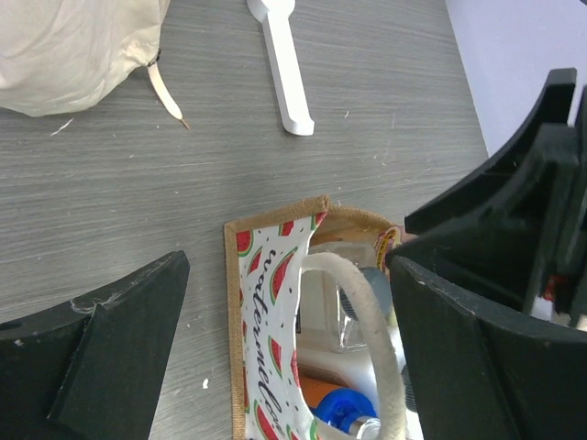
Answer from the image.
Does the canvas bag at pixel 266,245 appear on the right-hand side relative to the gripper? No
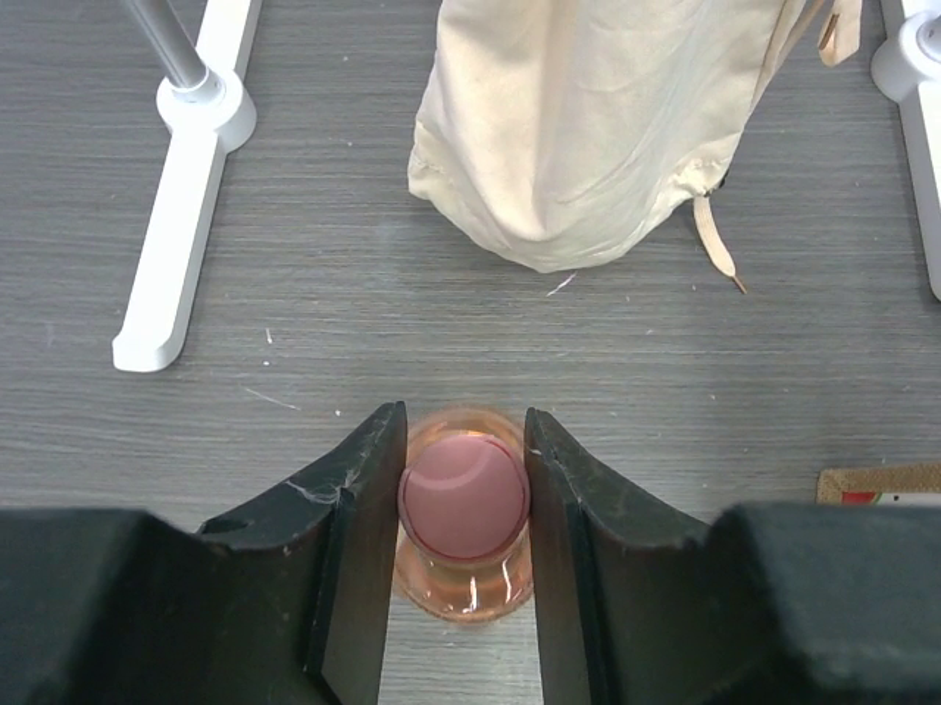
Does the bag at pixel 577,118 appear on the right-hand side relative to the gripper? Yes
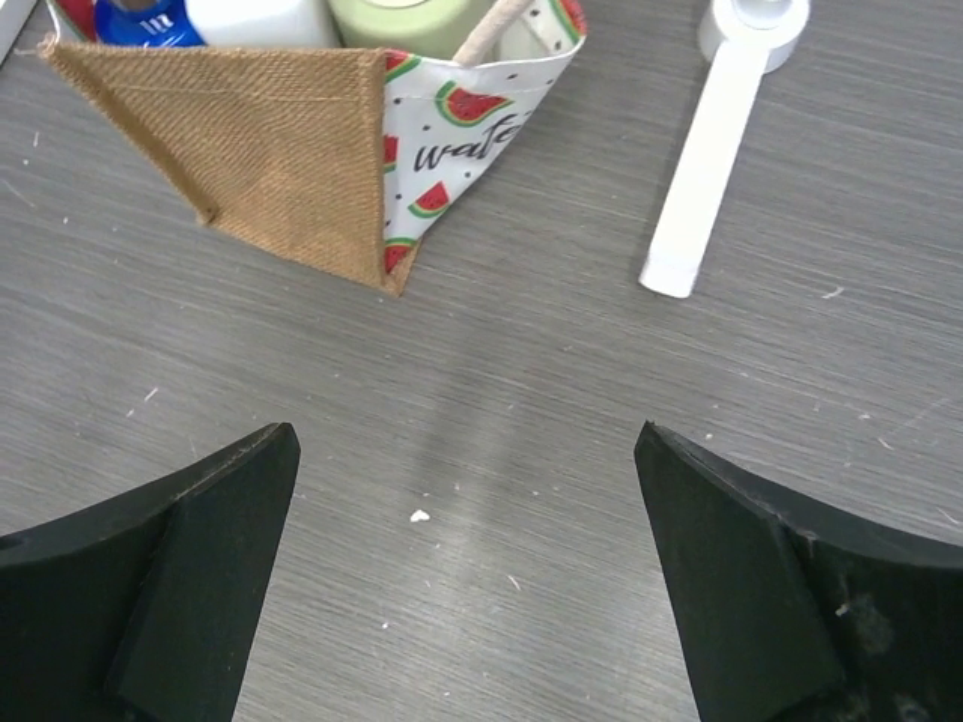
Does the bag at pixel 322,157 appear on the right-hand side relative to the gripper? No
